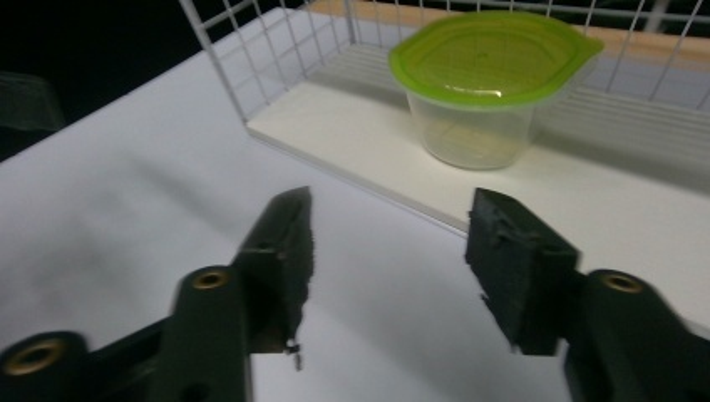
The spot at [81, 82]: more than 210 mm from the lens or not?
yep
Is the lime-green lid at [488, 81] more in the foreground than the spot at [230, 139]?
yep
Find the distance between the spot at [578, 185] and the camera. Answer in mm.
210 mm.
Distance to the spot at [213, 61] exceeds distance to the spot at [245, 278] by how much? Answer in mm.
201 mm, approximately.
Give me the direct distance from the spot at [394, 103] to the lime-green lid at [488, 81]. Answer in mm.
~114 mm
